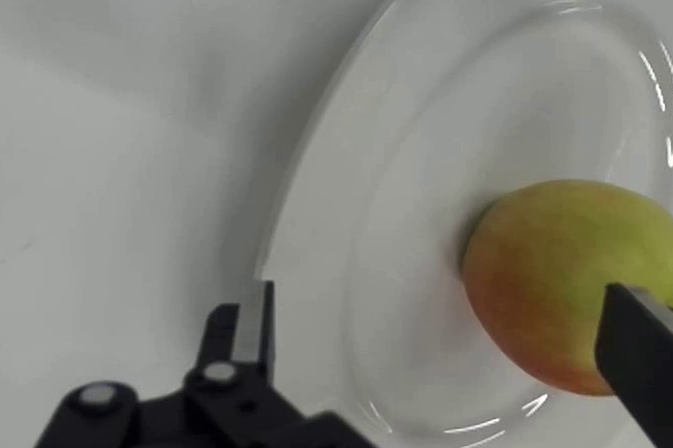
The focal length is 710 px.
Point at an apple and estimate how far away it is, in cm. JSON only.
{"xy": [566, 258], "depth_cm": 21.6}
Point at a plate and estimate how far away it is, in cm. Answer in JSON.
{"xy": [358, 94], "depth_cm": 20.1}
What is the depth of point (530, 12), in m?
0.229
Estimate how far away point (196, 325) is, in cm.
21.1
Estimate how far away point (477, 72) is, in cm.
23.0
